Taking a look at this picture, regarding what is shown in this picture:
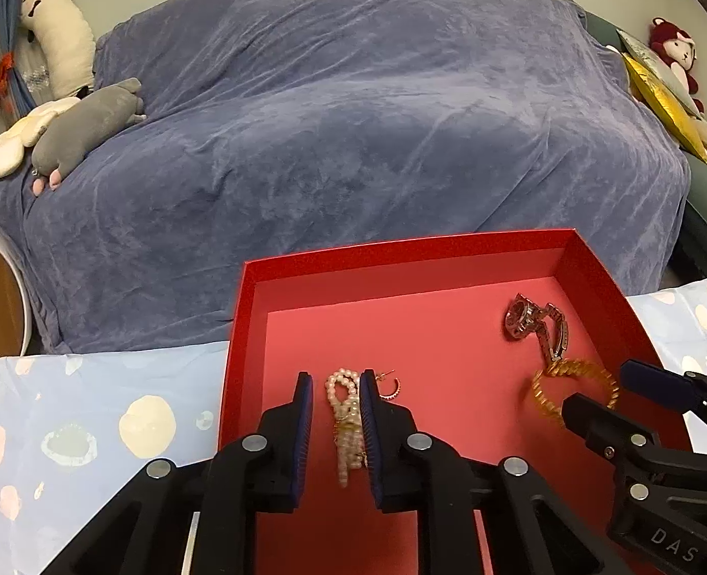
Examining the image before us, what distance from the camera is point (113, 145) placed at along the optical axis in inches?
23.91

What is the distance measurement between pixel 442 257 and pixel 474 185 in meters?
0.46

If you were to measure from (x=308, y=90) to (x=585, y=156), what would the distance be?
67.5cm

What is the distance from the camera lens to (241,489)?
0.187ft

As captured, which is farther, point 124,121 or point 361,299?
point 124,121

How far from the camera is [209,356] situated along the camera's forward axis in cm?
20.2

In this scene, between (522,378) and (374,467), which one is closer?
(374,467)

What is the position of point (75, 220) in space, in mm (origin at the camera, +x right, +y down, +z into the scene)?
(-682, -179, 543)

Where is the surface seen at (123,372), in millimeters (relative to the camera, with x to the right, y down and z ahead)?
(-178, 64, 191)

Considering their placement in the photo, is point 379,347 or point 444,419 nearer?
point 444,419

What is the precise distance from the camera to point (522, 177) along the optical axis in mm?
570

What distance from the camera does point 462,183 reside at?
57.4cm

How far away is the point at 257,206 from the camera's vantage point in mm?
588

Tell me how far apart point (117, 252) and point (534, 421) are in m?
0.83

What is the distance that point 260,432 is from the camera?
8.3 centimetres

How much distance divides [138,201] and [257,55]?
56.0 centimetres

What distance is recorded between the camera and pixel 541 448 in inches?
5.60

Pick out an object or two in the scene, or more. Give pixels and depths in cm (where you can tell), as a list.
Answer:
- blue-grey cover [335, 115]: 54.1 cm
- gold chain bangle [572, 388]
- red tray [238, 329]: 16.1 cm
- silver watch [536, 321]: 19.2 cm
- pearl bracelet [348, 421]
- small gold earring [388, 388]: 17.9 cm
